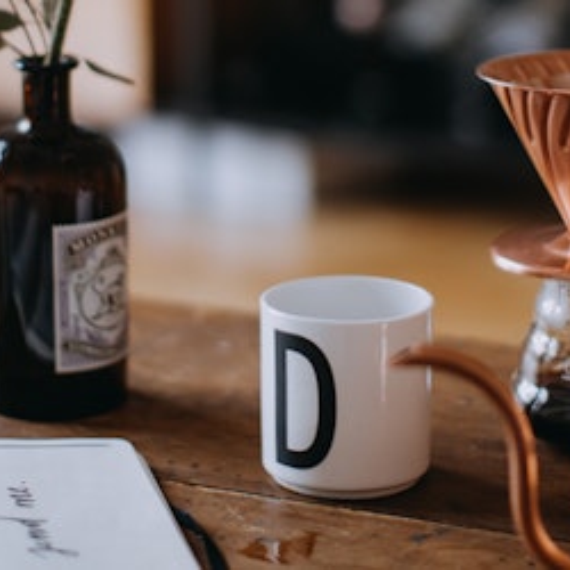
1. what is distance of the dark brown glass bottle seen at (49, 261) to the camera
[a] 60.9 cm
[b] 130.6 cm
b
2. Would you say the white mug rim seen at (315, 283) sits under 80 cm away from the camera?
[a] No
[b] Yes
a
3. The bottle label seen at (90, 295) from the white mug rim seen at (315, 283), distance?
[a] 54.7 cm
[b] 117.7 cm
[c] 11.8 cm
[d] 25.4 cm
c
